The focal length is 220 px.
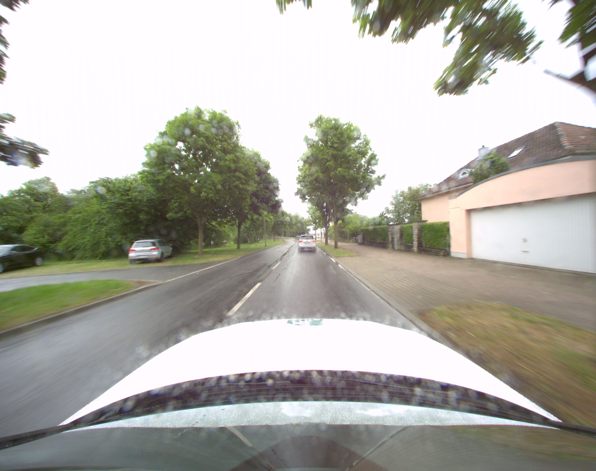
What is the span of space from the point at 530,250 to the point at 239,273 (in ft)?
36.3

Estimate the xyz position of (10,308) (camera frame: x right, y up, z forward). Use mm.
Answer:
(-6341, -1599, 4840)

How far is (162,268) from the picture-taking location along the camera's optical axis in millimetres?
11719

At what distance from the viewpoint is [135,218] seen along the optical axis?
16.6 metres

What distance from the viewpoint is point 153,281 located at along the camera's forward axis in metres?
8.01

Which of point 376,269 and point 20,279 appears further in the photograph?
point 20,279

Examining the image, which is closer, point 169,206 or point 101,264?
point 101,264

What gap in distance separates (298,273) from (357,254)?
23.5ft

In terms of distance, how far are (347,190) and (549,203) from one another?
12.2m

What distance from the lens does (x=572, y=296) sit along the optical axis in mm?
4388

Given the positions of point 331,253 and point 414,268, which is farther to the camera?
point 331,253

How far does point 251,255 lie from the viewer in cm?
1726

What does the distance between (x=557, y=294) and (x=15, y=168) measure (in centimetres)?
1185

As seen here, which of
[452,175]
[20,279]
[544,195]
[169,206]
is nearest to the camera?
[544,195]

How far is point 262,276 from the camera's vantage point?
8595 millimetres

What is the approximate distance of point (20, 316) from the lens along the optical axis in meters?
4.16

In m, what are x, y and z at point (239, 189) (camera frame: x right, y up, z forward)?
(-4.45, 3.14, 15.93)

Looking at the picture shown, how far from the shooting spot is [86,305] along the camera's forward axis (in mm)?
4839

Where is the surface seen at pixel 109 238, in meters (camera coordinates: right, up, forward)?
(-14.23, -0.30, 16.48)

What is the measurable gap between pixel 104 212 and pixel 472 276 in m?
24.0

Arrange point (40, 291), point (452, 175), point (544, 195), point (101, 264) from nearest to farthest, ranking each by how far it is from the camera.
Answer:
point (40, 291), point (544, 195), point (101, 264), point (452, 175)

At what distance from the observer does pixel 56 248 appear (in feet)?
68.0

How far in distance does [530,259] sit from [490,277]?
3647mm
